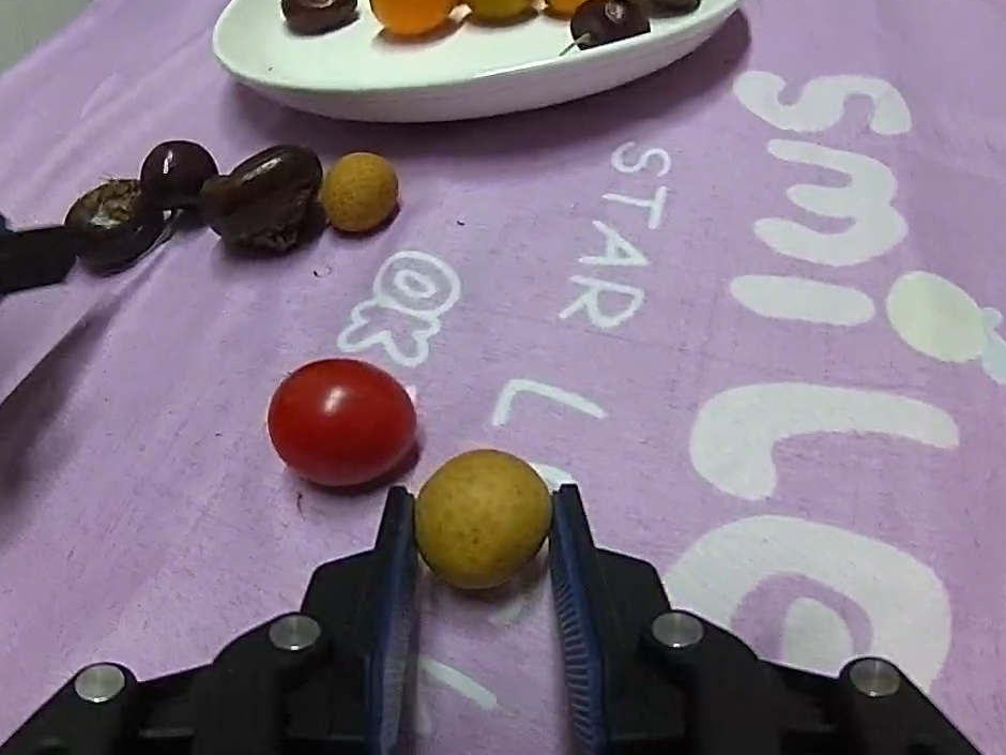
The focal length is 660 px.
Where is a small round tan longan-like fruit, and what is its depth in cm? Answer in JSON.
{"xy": [484, 517], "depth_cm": 10.8}
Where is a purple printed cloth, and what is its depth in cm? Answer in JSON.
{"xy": [872, 391], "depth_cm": 14.2}
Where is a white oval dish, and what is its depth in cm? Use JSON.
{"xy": [476, 86], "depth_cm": 19.7}
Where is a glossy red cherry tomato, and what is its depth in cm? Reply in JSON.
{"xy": [343, 421], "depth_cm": 13.5}
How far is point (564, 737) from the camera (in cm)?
10.4
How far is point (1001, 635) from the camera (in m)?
0.096
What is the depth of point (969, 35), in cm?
24.4
